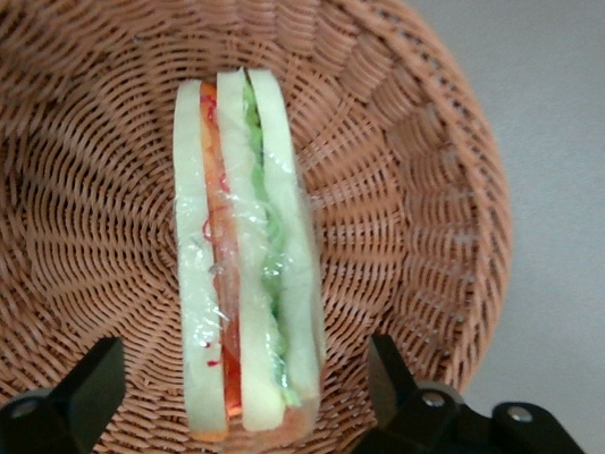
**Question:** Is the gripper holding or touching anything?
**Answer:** The gripper does not appear to be holding anything.

**Question:** teleop check: sideways distance from claw to the sandwich located at (245, 266)? Answer in m.
**Answer:** Left 0.009 metres.

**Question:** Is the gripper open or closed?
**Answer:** It is open.

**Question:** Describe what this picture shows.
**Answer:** A sandwich in clear wrap, with white bread and red and green layers, lies in a brown woven basket on a grey surface, with two black gripper fingers at the bottom of the view.

